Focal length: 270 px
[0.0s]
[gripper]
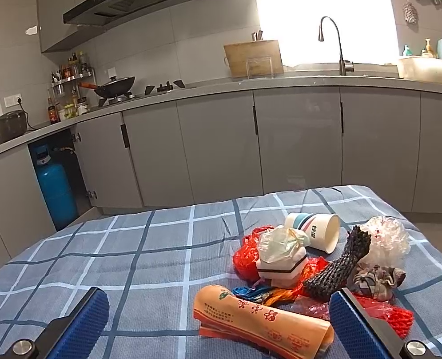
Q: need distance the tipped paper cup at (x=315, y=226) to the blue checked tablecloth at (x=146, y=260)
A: 31.3 cm.
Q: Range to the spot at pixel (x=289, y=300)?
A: 35.1 cm.
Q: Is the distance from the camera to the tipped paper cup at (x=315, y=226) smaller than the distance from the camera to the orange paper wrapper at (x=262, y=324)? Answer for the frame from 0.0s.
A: No.
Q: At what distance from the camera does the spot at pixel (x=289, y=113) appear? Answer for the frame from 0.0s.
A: 129.6 cm.
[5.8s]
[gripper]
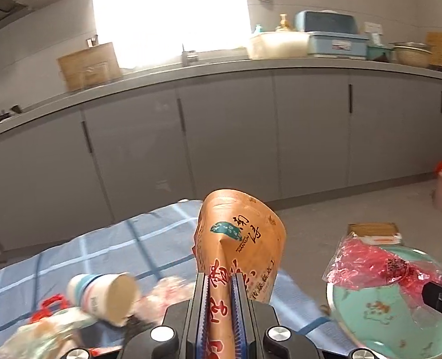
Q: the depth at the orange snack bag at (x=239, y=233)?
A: 13.9 cm.
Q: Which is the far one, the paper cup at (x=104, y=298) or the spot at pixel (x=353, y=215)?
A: The spot at pixel (x=353, y=215).
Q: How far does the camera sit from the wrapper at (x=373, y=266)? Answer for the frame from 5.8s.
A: 17.7 cm.
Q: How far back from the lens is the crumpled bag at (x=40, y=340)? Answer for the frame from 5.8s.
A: 18.5 cm.
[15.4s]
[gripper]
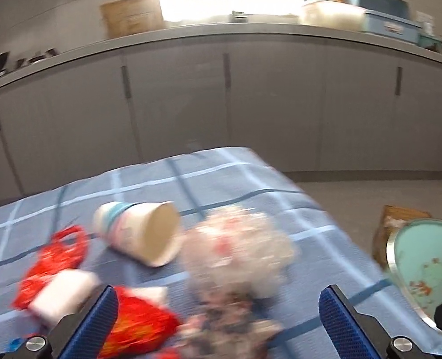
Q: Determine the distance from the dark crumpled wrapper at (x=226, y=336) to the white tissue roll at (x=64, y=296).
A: 13.2 cm.
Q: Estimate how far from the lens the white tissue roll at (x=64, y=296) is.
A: 17.9 cm.
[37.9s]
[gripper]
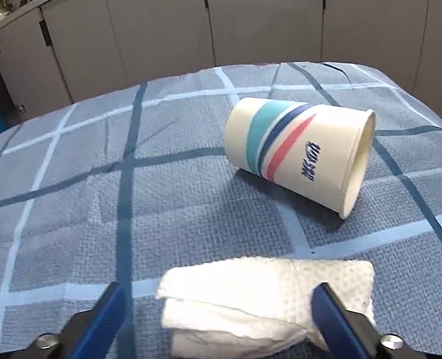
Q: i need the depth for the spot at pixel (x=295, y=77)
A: 32.2 cm.
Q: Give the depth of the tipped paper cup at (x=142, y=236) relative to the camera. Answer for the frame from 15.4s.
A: 25.2 cm.
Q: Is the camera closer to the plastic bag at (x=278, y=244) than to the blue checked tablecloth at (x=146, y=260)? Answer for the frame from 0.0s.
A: Yes.
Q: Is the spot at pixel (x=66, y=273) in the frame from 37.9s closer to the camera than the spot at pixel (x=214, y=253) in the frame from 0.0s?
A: Yes.
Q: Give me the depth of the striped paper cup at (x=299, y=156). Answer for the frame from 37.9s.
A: 14.3 cm.
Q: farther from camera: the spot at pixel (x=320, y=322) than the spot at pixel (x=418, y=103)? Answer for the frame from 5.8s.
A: No.
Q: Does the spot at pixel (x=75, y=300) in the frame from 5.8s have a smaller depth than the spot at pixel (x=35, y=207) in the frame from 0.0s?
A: Yes.
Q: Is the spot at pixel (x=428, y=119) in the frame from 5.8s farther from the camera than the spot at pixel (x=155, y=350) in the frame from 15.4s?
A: Yes.
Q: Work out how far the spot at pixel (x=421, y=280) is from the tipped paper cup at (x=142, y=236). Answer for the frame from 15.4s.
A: 44.9 cm.
